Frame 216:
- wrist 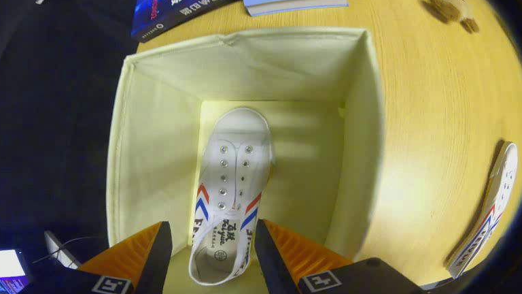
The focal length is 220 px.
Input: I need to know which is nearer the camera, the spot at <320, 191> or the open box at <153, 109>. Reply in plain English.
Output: I'd say the open box at <153, 109>.
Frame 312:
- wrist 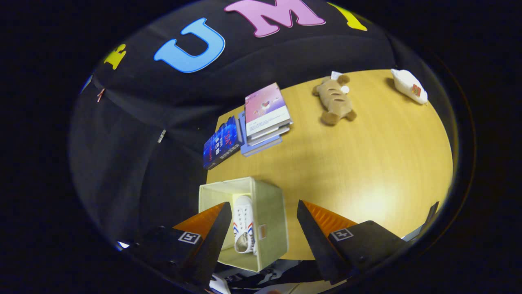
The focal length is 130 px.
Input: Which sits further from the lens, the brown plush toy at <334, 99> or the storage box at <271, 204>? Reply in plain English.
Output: Farther: the brown plush toy
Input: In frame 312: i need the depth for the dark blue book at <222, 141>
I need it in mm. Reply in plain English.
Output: About 583 mm.
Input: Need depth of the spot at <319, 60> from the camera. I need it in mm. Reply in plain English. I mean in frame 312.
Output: I'd estimate 467 mm.
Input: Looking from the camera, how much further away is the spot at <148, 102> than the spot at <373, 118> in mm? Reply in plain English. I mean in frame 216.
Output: The gap is 63 mm.
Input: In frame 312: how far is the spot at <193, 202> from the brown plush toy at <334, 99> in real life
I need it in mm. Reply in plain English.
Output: Approximately 1143 mm.
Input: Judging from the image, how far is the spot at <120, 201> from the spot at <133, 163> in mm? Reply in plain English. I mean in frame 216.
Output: Around 43 mm.
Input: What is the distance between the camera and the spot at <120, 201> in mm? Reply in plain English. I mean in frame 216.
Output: Approximately 165 mm.
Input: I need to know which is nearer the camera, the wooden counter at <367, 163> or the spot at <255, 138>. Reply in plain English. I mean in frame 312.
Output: Going with the wooden counter at <367, 163>.
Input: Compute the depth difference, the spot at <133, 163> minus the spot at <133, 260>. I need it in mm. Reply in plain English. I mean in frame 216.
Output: About 98 mm.
